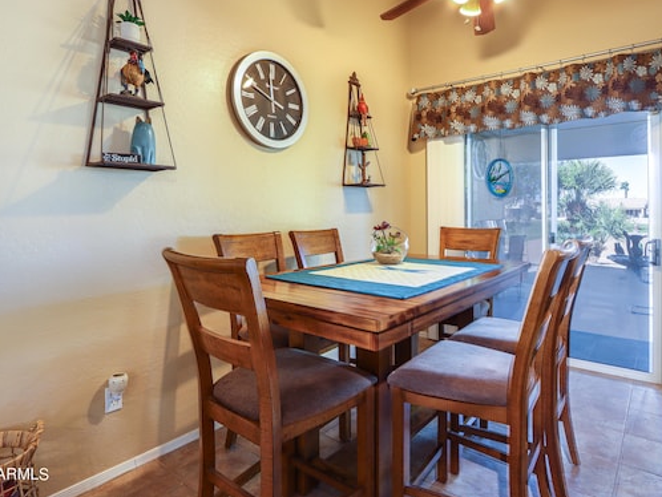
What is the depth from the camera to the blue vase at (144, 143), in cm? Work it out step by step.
Edge pixels: (142, 117), (142, 164)
Physical size parallel to the image plane ≈ 21.3 cm
Size in the image = 164 - 117 = 47 px
Focal length ≈ 390 px
Depth = focal length * physical size / size in the image = 390 * 21.3 / 47 = 176.7 cm
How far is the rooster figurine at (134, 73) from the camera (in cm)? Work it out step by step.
Edge pixels: (134, 51), (134, 95)
Physical size parallel to the image plane ≈ 20.0 cm
Size in the image = 95 - 51 = 44 px
Depth = focal length * physical size / size in the image = 390 * 20.0 / 44 = 177.3 cm
